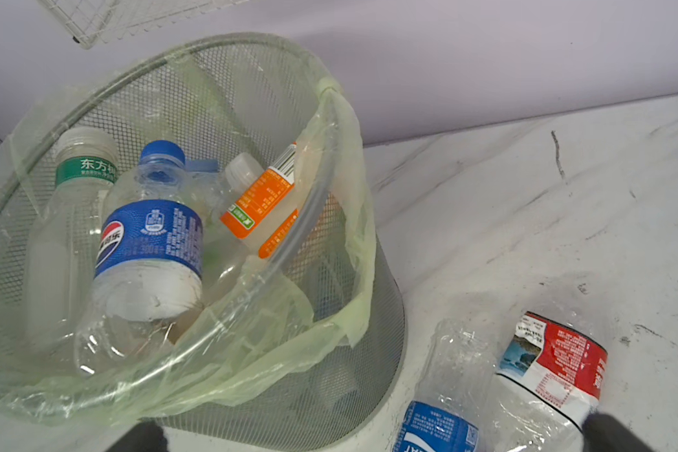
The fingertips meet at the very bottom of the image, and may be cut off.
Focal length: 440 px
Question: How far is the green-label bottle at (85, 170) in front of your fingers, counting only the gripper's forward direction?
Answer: Roughly 22.2 centimeters

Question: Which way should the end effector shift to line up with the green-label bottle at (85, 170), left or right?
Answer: Left

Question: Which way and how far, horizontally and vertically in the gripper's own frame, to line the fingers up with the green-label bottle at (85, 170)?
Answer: Left by 20.6 centimeters, then down by 3.8 centimeters

